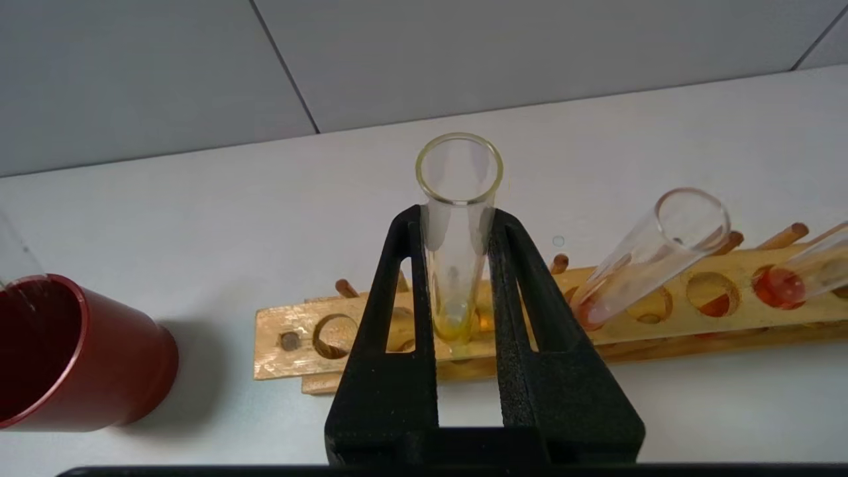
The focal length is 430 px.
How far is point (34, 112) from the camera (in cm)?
33.6
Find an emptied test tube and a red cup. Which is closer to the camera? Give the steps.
Emptied test tube: at (678, 234), depth ≈ 11.9 cm
Red cup: at (89, 358), depth ≈ 22.3 cm
Comparison: 11.9 < 22.3
Closer to the camera: emptied test tube
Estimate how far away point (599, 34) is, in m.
0.308
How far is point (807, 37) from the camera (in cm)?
32.5
